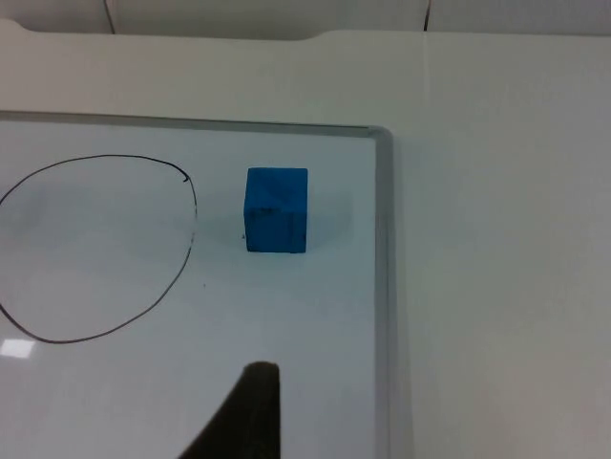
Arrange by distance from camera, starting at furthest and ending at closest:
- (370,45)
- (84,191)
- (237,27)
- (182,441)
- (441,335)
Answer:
(237,27)
(370,45)
(84,191)
(441,335)
(182,441)

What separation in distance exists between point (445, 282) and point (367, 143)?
176 mm

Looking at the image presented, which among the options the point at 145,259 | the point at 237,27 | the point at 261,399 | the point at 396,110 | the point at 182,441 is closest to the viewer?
the point at 261,399

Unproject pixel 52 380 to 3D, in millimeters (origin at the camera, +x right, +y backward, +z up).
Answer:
(-173, -402, -92)

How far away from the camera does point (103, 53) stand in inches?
26.95

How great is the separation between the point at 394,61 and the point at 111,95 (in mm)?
316

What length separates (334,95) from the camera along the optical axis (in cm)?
62.5

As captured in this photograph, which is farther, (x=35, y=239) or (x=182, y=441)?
(x=35, y=239)

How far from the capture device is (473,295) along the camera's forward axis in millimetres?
448

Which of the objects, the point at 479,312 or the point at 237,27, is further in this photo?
the point at 237,27

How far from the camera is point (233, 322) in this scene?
431 mm

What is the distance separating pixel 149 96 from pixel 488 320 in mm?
419

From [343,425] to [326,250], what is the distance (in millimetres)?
150

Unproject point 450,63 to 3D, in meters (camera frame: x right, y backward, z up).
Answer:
(0.165, -0.663, 0.207)

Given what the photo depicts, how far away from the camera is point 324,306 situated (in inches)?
17.31

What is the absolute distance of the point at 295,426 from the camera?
378 millimetres

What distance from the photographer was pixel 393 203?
1.689 feet

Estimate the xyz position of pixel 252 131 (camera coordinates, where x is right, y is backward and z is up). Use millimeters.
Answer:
(-52, -580, 114)

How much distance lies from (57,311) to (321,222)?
0.718ft

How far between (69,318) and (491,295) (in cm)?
31.8

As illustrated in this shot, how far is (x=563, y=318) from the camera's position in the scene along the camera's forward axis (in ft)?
1.424

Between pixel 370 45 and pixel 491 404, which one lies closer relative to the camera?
pixel 491 404

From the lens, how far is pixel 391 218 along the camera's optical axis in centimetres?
50.1
